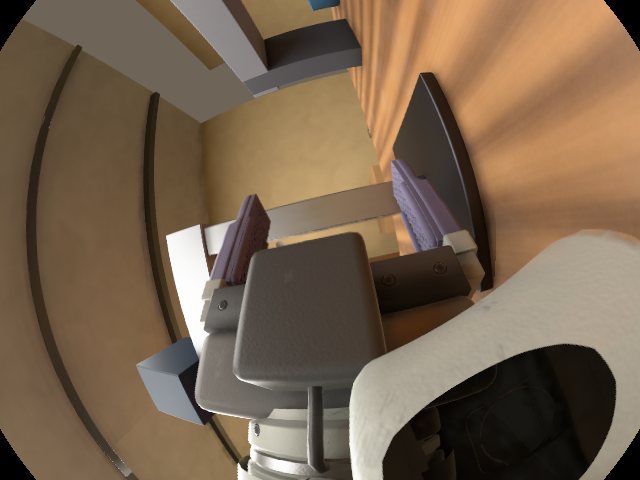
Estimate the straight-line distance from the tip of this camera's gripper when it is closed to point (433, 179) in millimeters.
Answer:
92

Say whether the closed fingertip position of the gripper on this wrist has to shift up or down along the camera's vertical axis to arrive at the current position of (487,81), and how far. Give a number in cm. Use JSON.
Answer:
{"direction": "up", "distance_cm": 4.6}

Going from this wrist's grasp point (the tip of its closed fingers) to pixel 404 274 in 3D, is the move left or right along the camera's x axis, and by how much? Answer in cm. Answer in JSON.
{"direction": "right", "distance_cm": 2.3}

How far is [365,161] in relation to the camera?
319.5 cm

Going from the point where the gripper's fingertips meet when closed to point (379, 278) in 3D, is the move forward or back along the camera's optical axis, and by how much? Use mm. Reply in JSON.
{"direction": "back", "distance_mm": 85}

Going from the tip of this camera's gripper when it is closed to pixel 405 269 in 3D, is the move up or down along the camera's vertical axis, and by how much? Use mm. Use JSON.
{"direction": "down", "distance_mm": 43}

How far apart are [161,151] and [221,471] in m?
4.961

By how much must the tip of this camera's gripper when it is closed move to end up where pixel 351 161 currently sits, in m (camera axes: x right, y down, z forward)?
(0.473, -1.155, 3.075)

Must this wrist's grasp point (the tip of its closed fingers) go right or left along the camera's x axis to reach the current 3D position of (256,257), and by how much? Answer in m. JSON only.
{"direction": "left", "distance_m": 0.021}

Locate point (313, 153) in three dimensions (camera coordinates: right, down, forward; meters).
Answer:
(-0.101, -1.350, 3.320)

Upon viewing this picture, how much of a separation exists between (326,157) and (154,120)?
2.712 metres

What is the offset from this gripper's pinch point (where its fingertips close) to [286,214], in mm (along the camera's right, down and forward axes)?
(-35, 10, 49)

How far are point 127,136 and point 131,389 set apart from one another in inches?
118.06

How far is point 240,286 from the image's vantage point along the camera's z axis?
0.082 metres

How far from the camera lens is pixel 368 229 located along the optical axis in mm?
3217

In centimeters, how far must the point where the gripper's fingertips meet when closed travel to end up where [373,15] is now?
23.4

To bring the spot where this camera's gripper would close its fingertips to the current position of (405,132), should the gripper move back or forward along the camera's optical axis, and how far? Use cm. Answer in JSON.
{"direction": "forward", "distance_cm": 4.6}

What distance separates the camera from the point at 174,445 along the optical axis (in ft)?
4.791

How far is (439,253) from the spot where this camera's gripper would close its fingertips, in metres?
0.101

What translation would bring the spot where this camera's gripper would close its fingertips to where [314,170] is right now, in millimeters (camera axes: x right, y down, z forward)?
(-89, -1032, 3170)
